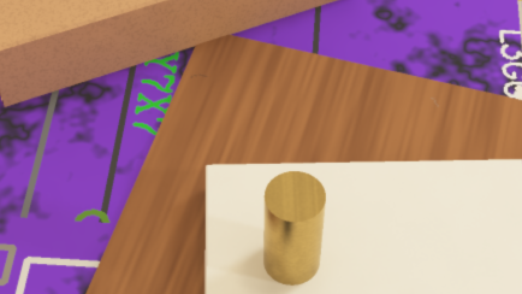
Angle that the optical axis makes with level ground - 53 deg
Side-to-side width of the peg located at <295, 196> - 1.4 cm
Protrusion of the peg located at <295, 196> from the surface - 2.9 cm
